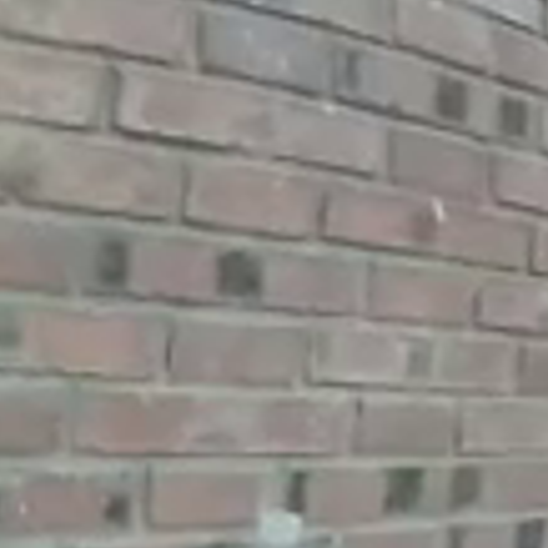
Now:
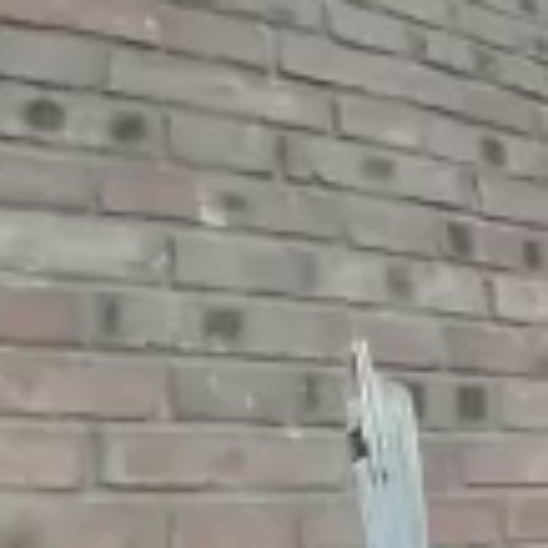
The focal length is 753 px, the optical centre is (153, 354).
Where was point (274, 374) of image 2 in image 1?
[312, 40]
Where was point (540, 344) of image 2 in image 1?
out of view
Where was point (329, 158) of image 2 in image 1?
out of view
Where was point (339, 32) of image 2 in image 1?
out of view
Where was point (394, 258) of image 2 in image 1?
out of view
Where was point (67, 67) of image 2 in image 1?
out of view
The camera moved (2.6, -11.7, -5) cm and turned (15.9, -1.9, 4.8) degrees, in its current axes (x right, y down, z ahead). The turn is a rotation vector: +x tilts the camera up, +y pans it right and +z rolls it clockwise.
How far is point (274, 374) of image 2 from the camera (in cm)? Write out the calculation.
Match in image 1: (312, 40)
Lens distortion: too large to triangulate
Depth ≈ 67.2 cm
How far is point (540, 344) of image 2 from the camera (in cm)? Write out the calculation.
Match in image 1: out of view, so can't triangulate
Depth ≈ 78.5 cm
